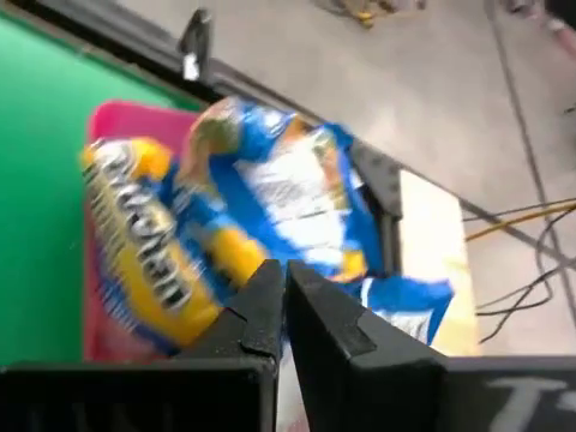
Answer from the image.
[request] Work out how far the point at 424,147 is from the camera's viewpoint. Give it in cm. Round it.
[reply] About 220 cm from the camera.
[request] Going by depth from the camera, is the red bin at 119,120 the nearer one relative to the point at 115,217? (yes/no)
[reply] No.
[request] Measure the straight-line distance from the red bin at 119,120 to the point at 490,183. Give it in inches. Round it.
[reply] My estimate is 101 in.
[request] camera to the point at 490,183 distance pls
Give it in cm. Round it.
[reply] It's about 241 cm away.
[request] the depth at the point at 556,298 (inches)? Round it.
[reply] Approximately 89 in.
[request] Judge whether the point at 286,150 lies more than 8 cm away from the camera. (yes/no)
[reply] Yes.
